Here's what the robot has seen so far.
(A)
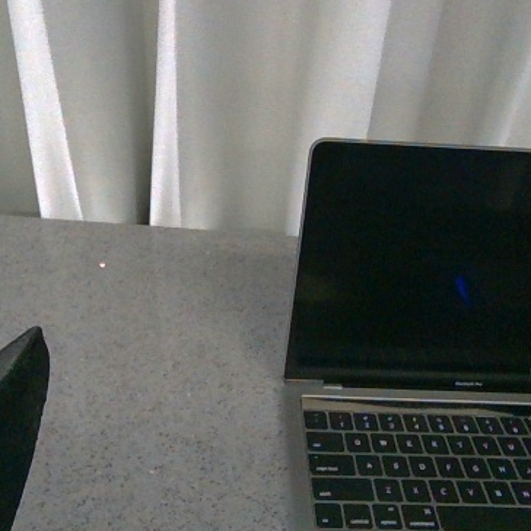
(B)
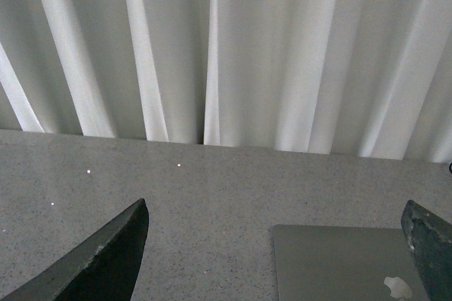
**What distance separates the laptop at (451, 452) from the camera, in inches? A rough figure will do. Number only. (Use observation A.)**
16

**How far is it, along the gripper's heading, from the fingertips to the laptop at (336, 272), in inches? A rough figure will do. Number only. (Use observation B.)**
7

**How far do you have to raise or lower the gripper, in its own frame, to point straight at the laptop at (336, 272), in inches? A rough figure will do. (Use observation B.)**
11 down

